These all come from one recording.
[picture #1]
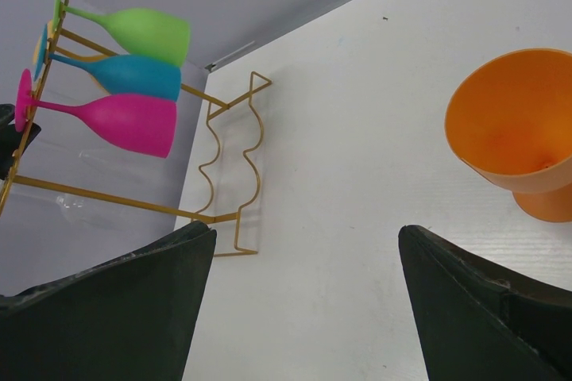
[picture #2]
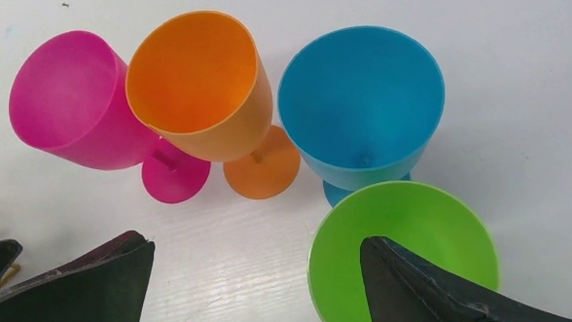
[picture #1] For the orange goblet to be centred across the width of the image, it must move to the left.
